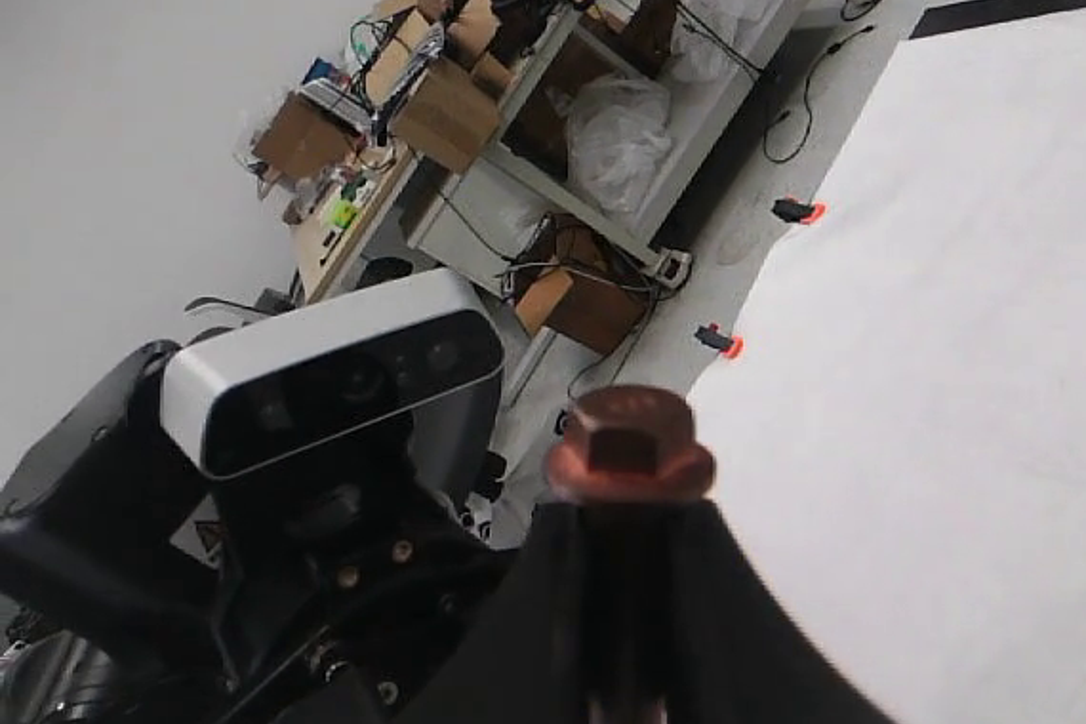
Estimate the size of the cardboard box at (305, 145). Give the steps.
Actual size ≈ 24.6 cm
Opposite edges: (284, 176), (325, 117)
Size in pixels = √((325 - 284)² + (176 - 117)²) = 72 px
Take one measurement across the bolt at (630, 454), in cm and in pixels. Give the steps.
Actual size ≈ 1.3 cm
Opposite edges: (629, 501), (632, 387)
Size in pixels = √((632 - 629)² + (501 - 387)²) = 114 px
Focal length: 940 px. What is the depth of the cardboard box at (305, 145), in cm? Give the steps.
Depth = focal length × actual size / size in pixels = 940 × 24.6 / 72 = 321.2 cm
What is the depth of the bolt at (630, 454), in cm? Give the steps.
Depth = focal length × actual size / size in pixels = 940 × 1.3 / 114 = 10.7 cm
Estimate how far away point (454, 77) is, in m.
2.070
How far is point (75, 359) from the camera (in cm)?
332.6
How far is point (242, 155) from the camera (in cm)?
332.7
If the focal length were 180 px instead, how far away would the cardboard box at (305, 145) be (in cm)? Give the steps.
Depth = focal length × actual size / size in pixels = 180 × 24.6 / 72 = 61.5 cm
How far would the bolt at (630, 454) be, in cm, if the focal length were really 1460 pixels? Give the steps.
Depth = focal length × actual size / size in pixels = 1460 × 1.3 / 114 = 16.6 cm
